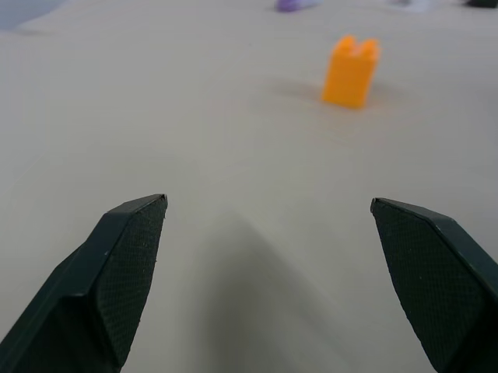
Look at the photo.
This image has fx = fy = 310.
the orange-yellow cube real width:
1.2 inches.
the orange-yellow cube real-world length:
1.8 inches.
